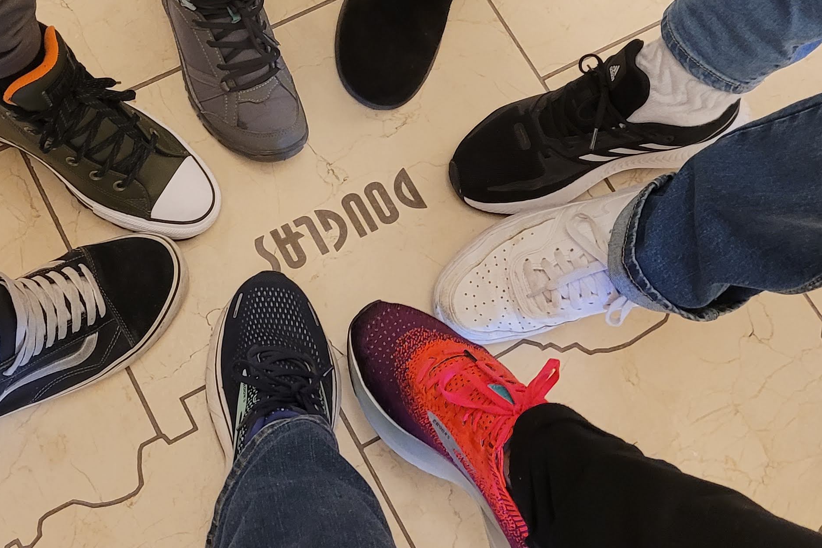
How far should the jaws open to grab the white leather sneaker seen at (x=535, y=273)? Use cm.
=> About 10.0 centimeters.
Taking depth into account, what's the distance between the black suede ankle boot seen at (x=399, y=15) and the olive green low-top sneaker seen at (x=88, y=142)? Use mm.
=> I get 307 millimeters.
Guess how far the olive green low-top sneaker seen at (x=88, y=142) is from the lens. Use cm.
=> Somewhere near 97.6 centimeters.
